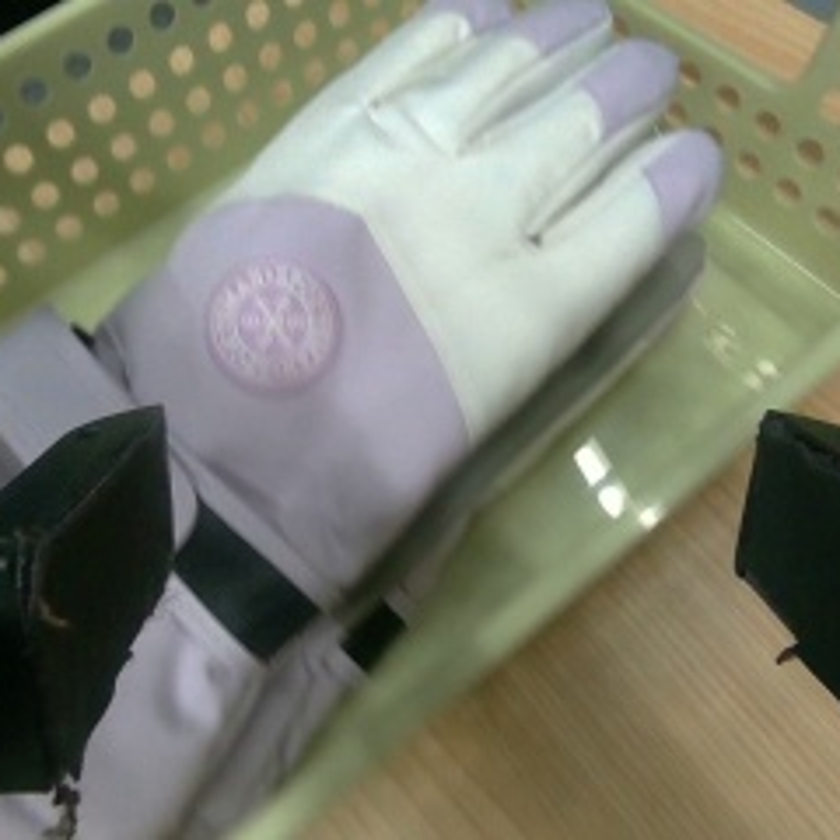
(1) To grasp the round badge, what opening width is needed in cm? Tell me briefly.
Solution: roughly 2.8 cm
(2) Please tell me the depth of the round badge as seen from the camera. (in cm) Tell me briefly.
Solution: 16.7 cm or so.
